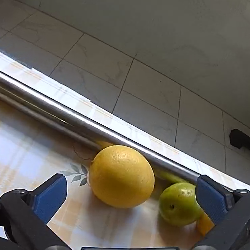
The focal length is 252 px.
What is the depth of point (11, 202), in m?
0.090
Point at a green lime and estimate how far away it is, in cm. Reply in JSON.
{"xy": [177, 204], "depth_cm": 23.3}
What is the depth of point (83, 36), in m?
1.247
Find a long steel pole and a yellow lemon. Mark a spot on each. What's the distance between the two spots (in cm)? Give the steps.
Long steel pole: at (18, 90), depth ≈ 23.7 cm
Yellow lemon: at (122, 175), depth ≈ 20.7 cm
Gap across the image ≈ 13.2 cm
Depth gap = 23.7 − 20.7 = 3.0 cm
Distance = √(gap across the image² + depth gap²) = √(13.2² + 3.0²) = 13.5 cm
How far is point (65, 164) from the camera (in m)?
0.240
